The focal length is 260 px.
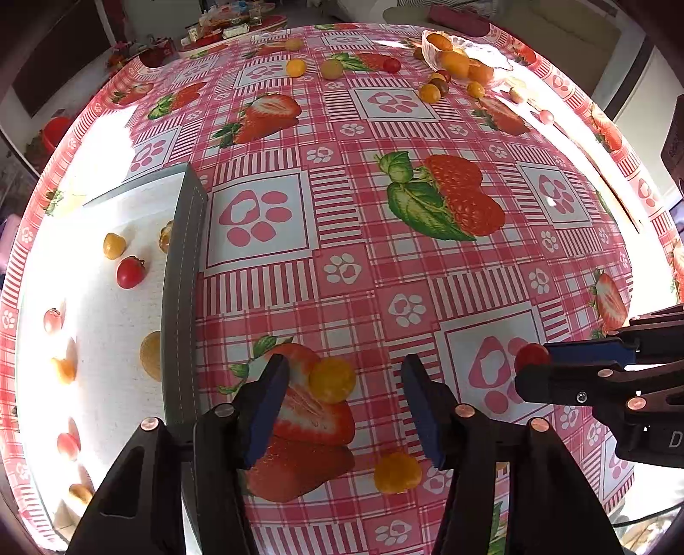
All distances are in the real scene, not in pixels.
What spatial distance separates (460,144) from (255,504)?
285 mm

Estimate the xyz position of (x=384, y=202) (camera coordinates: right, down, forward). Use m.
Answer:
(0.025, -0.055, 0.156)

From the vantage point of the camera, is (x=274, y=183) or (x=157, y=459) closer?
(x=157, y=459)

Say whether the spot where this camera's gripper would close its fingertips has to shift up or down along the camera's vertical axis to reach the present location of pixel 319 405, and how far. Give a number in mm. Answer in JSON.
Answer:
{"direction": "down", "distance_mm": 20}

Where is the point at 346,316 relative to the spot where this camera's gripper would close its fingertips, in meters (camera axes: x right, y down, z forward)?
(0.001, -0.022, 0.002)

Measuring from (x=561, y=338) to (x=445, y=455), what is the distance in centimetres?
12.9

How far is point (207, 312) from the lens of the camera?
132 mm

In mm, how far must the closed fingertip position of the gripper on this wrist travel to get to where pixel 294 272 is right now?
53

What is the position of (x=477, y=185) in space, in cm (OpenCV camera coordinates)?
(9.7, -7.8, 16.4)

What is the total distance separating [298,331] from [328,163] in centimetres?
11.7

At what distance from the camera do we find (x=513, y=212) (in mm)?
157

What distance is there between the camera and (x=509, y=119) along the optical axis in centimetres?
20.4

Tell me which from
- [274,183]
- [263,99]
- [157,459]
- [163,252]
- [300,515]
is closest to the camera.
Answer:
[157,459]

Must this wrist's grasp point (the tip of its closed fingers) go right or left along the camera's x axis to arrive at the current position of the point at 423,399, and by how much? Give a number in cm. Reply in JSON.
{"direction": "right", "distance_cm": 2.8}

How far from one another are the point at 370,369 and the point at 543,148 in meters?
0.28

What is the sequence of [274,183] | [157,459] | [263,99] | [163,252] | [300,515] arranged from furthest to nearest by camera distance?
[263,99], [274,183], [163,252], [300,515], [157,459]

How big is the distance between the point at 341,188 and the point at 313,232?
3.7cm

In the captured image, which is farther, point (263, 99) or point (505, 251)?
point (263, 99)

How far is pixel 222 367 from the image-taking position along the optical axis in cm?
12.2

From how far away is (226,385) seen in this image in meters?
0.12

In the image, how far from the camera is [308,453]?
4.30 inches

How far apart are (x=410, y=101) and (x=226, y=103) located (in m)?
0.19

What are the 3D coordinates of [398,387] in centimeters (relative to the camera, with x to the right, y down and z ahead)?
(2.6, 4.7, 12.1)

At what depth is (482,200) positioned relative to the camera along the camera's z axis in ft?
0.52

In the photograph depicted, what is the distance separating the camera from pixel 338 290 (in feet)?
0.45

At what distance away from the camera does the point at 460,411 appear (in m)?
0.07

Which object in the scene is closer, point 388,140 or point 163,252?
point 163,252
